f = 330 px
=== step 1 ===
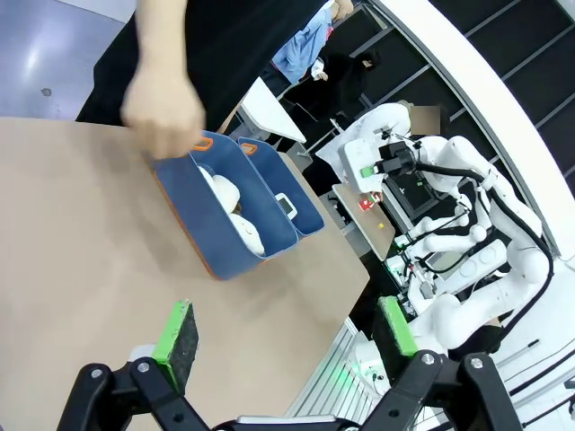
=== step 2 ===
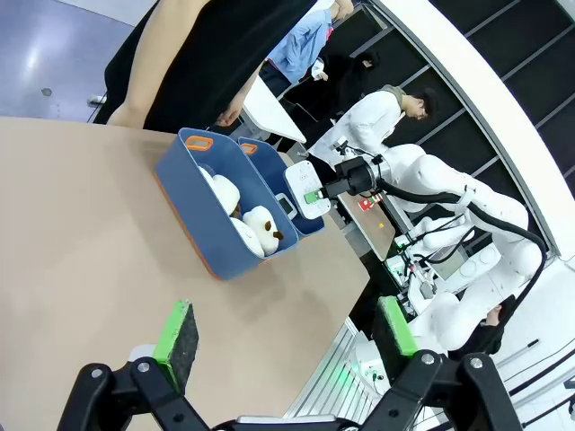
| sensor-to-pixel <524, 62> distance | 3.11 metres |
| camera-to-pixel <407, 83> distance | 4.12 metres |
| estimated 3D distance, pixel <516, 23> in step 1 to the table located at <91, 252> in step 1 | 5.09 metres |
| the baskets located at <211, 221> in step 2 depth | 0.51 metres |
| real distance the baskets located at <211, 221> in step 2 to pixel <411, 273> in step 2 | 2.04 metres |
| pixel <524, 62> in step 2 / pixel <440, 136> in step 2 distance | 1.67 metres |
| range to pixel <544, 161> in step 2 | 3.22 metres |
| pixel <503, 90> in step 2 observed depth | 3.37 metres |
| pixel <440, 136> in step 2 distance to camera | 4.04 metres |
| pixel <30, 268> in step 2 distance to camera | 0.28 metres |
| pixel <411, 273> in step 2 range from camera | 2.23 metres |
